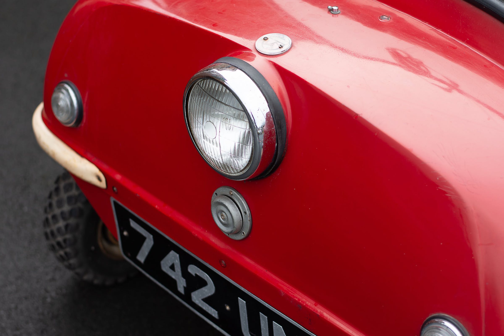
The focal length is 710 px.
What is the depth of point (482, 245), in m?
0.833
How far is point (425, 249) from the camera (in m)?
0.861
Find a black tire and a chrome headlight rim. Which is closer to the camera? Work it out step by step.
Black tire: at (82, 236), depth ≈ 148.9 cm
Chrome headlight rim: at (254, 110), depth ≈ 89.3 cm
Comparison: 89.3 < 148.9
Closer to the camera: chrome headlight rim
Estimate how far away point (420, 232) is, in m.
0.861
